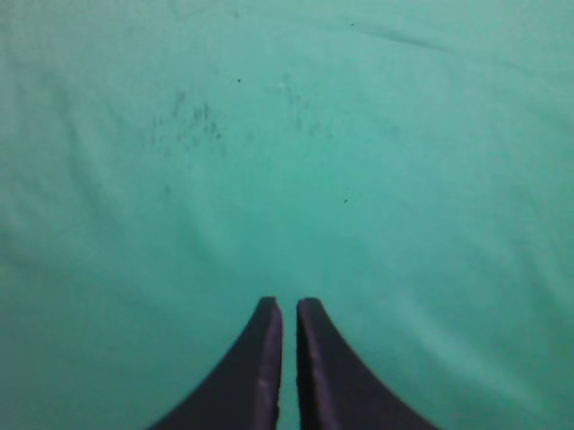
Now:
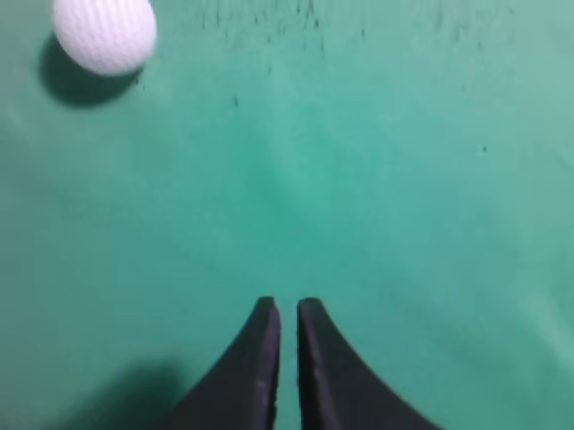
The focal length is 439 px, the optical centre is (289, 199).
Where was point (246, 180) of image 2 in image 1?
[177, 244]
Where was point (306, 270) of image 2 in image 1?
[227, 307]
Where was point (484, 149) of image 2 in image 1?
[347, 200]
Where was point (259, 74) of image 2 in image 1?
[183, 171]
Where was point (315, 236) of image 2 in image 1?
[232, 280]
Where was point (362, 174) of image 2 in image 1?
[262, 229]
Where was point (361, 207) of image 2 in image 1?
[264, 254]
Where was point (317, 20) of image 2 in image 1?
[218, 133]
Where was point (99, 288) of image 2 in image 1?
[65, 343]
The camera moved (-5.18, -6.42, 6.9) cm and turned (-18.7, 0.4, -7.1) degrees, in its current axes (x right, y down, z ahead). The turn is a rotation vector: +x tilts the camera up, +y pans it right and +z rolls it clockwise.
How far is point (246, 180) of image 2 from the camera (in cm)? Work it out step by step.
Same point in image 1: (177, 244)
Lens distortion: small
Corrected for the turn = (177, 244) rotated by (18.7, -0.4, 7.1) degrees = (175, 84)
Disparity in y = 84 - 180 = -96 px
Pixels from centre = 84 - 199 = -115 px
Depth = (focal length * move down - pixels from centre * move ahead) / disparity = (439 * (-6.42) - (-115) * 6.9) / (-96) = (-2818.38 - (-793.5)) / (-96) = -2024.88 / (-96) = 21.1 cm
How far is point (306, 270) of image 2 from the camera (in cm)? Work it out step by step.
Same point in image 1: (227, 307)
Lens distortion: small
Corrected for the turn = (227, 307) rotated by (18.7, -0.4, 7.1) degrees = (222, 153)
Disparity in y = 153 - 270 = -117 px
Pixels from centre = 153 - 199 = -46 px
Depth = (focal length * move down - pixels from centre * move ahead) / disparity = (439 * (-6.42) - (-46) * 6.9) / (-117) = (-2818.38 - (-317.4)) / (-117) = -2500.98 / (-117) = 21.4 cm
